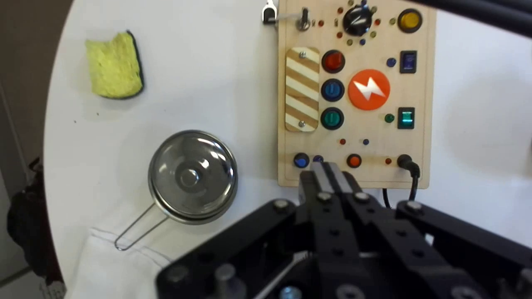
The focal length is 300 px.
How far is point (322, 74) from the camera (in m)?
0.302
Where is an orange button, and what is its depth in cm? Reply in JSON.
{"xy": [354, 160], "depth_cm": 30.5}
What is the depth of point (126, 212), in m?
0.364
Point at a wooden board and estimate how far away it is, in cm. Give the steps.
Location: (351, 118)
Edges: (277, 92), (432, 94)
Apparent size = sqrt((432 - 277)^2 + (94 - 92)^2) = 155 px
True size: about 14.9 cm
Depth = focal length * true size / apparent size = 300 * 14.9 / 155 = 28.8 cm
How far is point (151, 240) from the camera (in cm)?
36.3
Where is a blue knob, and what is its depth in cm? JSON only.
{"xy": [301, 160], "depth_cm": 29.6}
